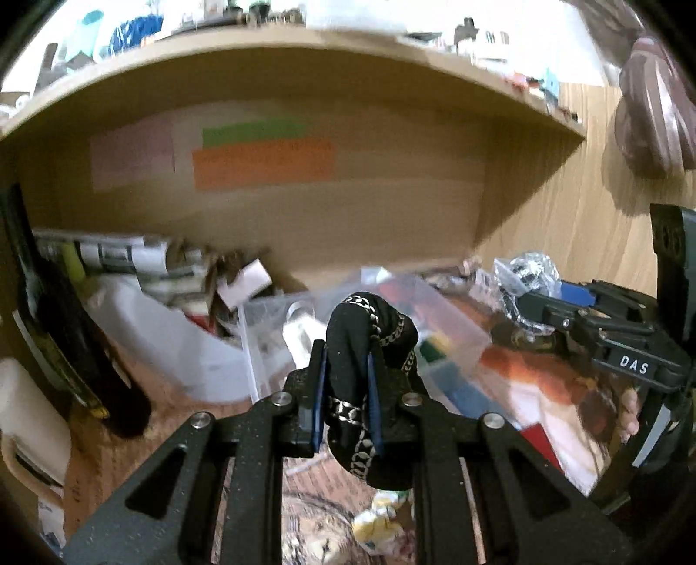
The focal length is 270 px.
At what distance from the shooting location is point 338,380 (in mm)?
99

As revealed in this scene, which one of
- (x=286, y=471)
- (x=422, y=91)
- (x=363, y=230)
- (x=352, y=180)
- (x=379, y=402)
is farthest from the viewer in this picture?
(x=363, y=230)

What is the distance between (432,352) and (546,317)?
17.8cm

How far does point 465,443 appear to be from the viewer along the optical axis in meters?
0.063

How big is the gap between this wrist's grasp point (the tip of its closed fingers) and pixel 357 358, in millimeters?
25

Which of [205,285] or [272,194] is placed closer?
[205,285]

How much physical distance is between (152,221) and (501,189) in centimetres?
60.5

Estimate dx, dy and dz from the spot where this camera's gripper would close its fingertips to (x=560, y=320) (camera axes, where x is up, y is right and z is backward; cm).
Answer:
(0.9, 13.9, -0.2)

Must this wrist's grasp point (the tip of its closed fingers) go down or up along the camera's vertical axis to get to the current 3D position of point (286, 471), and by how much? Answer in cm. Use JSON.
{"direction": "down", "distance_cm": 14.5}

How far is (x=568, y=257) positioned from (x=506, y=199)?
0.170m

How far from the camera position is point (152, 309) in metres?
0.238

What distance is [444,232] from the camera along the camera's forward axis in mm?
502

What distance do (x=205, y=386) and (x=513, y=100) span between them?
0.463 metres

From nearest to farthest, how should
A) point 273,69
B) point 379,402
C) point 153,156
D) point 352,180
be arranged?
point 379,402 < point 273,69 < point 153,156 < point 352,180

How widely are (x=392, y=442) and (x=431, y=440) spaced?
1.1 cm

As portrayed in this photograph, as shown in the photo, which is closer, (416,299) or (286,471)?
(286,471)

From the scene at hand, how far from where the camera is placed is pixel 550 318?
0.139 m

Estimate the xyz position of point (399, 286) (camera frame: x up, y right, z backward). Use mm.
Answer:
(-8, 76, -389)

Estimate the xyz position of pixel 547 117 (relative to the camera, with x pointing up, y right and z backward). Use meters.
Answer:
(0.199, 0.242, -0.209)

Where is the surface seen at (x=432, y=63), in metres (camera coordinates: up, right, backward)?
(0.163, 0.063, -0.144)

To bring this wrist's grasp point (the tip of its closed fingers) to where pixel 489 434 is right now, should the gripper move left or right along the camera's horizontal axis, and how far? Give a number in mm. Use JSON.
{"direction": "right", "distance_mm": 41}

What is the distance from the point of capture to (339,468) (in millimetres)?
208

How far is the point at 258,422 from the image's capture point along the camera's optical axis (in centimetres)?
6.8

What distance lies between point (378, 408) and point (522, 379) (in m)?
0.323

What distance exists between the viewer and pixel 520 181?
38.5 cm

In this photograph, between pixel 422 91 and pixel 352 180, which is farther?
pixel 352 180

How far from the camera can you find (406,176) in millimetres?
419
